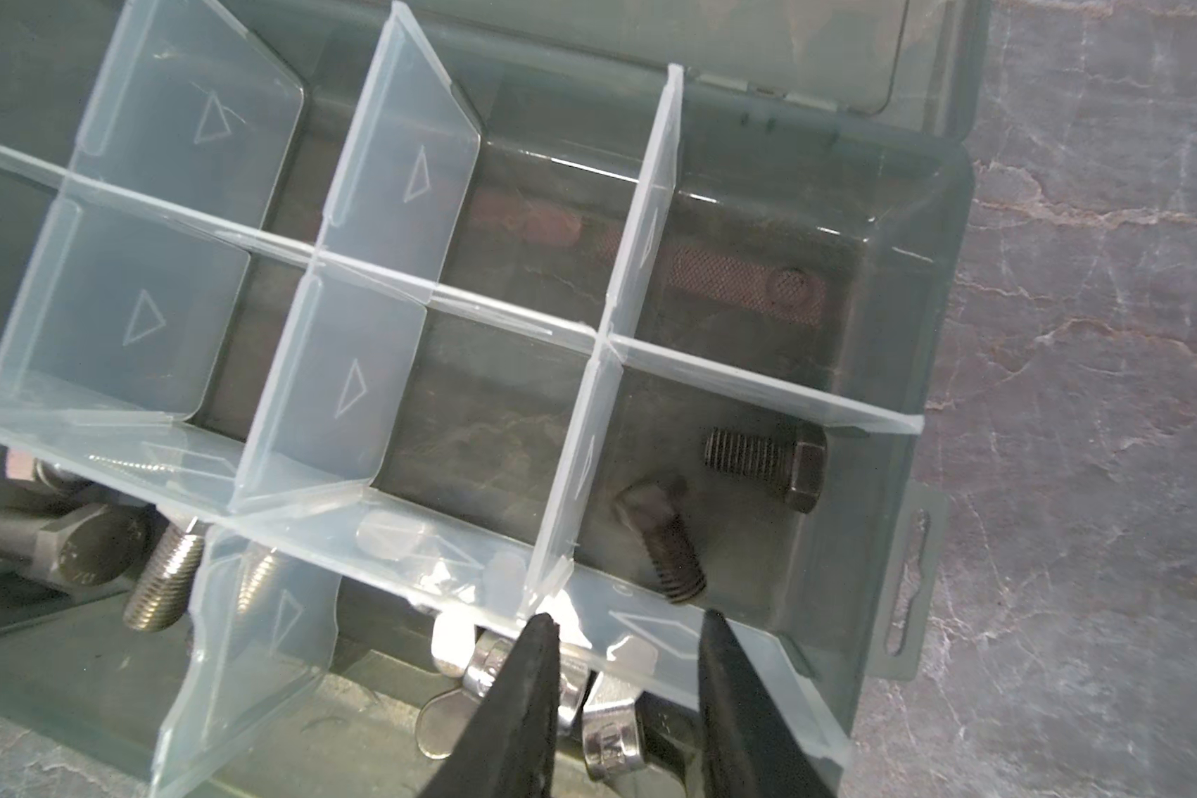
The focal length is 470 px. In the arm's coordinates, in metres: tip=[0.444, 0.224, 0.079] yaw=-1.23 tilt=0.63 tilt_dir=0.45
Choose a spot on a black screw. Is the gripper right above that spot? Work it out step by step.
Black screw: at (647, 502)
Going straight down, the gripper lands at: (639, 573)
Error right in the image ~ 0.002 m
Error up in the image ~ 0.021 m
Image right, in the arm's axes = (cos(yaw), sin(yaw)) = (cos(-1.23), sin(-1.23)) = (0.334, -0.942)
Image up, in the arm's axes = (-sin(yaw), cos(yaw)) = (0.942, 0.334)
Move = error right * image right + error up * image up = 0.002 * (0.334, -0.942) + 0.021 * (0.942, 0.334) = (0.020, 0.005) m
Goal = tip + move = (0.444, 0.224) + (0.020, 0.005) = (0.464, 0.229) m
Length of the move = sqrt(0.020**2 + 0.005**2) = 0.021 m
Lined up (within 0.02 m)? 0.021 >= 0.02, so no
